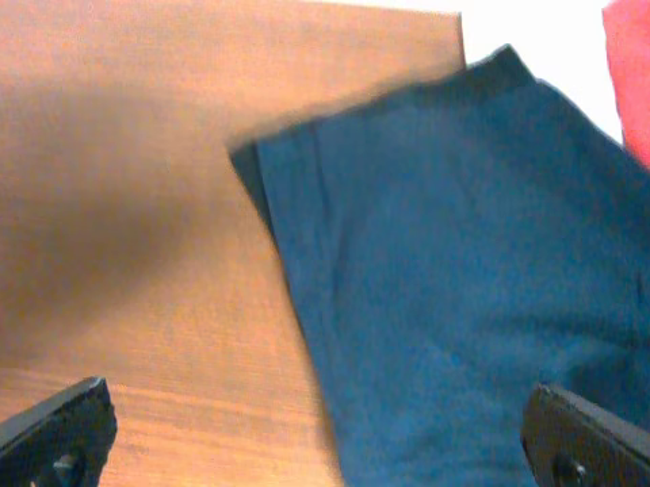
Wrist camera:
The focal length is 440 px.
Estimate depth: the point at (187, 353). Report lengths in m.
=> approximately 0.292 metres
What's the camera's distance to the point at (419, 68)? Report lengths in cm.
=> approximately 40.2 centimetres
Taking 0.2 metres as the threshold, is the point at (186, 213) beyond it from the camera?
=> yes
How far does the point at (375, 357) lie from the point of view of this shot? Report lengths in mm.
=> approximately 290 millimetres
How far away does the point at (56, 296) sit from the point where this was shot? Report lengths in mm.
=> approximately 302 millimetres
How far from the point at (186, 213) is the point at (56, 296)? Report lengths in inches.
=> approximately 4.2 inches
